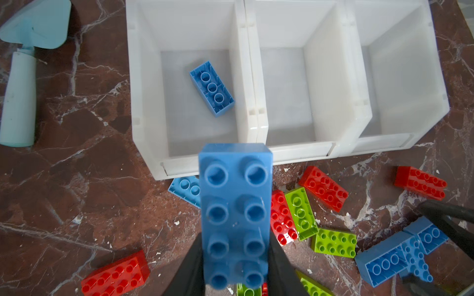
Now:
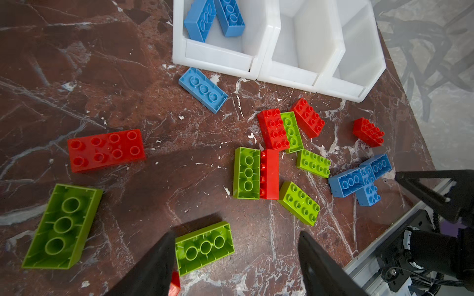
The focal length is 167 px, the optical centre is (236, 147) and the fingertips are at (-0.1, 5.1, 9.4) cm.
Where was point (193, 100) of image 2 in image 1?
[186, 201]
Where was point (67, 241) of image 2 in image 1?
out of view
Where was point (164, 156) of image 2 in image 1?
[165, 267]
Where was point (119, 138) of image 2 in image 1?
[123, 270]
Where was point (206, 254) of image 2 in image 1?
out of view
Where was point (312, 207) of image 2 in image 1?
out of view
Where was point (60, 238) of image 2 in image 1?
out of view
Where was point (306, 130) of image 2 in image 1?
[322, 202]
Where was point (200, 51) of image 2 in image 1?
[181, 165]
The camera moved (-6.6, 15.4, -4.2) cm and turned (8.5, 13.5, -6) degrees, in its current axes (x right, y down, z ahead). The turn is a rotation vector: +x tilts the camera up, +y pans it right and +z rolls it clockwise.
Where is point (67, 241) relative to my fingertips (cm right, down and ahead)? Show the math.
In image 1: out of view, so can't triangulate
Depth by eye: about 14.9 cm
Right of the camera: about -15.1 cm
Down from the camera: about 7.9 cm
Offset = (right, down, depth) - fingertips = (-15.1, 7.9, 14.9) - (-0.1, 5.1, 9.4) = (-15.0, 2.8, 5.5) cm
Is that point where the fingertips would close? no
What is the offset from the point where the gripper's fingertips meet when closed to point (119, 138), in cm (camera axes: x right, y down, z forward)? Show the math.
In image 1: (123, 270)
Lens distortion: small
With the camera's turn undone = (123, 270) rotated by (-8.5, -13.5, 6) degrees = (5, 334)
Parallax in y = 334 - 138 = 196 px
Pixels from centre = 334 - 147 = 187 px
Depth = (focal length * move down - pixels from centre * move ahead) / parallax = (167 * 15.4 - 187 * (-4.2)) / 196 = (2571.8 - (-785.4)) / 196 = 3357.2 / 196 = 17.1 cm
Right of the camera = (x - centre x) * depth / focal length = (119 - 236) * 17.1 / 167 = -12.0 cm
Down from the camera = (y - centre y) * depth / focal length = (138 - 147) * 17.1 / 167 = -0.9 cm
Offset = (right, down, depth) - fingertips = (-12.0, -0.9, 17.1) - (-0.1, 5.1, 9.4) = (-11.9, -6.0, 7.7) cm
Is that point where the fingertips would close? no
